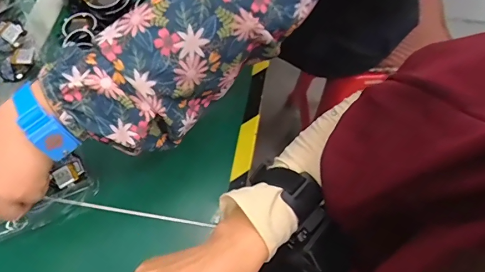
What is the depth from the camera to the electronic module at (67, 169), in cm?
43.4
